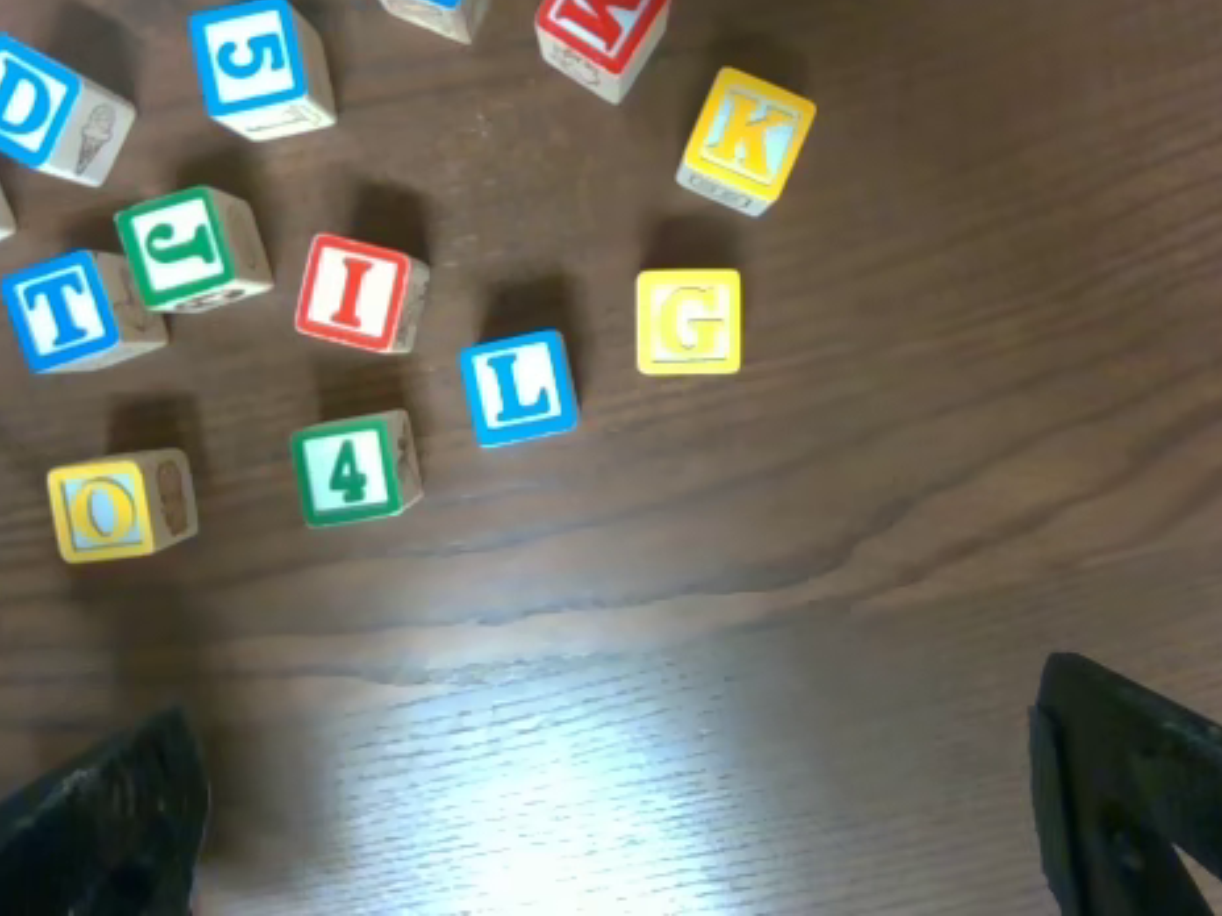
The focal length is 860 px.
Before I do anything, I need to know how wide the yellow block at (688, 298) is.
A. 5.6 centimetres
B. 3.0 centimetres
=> B
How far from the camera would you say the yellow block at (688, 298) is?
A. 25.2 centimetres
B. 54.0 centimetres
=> A
